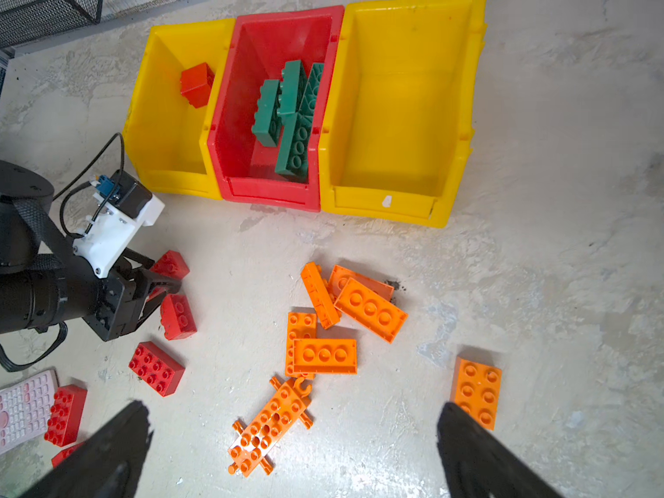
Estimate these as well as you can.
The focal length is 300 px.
Input: From the viewpoint of the camera, is the red container at (273, 39) to the right or left of the bare yellow bin at (395, 150)?
Output: left
Input: Up or down in the image: which way must the bare yellow bin at (395, 150) move to reach the red container at (273, 39)?
Output: up
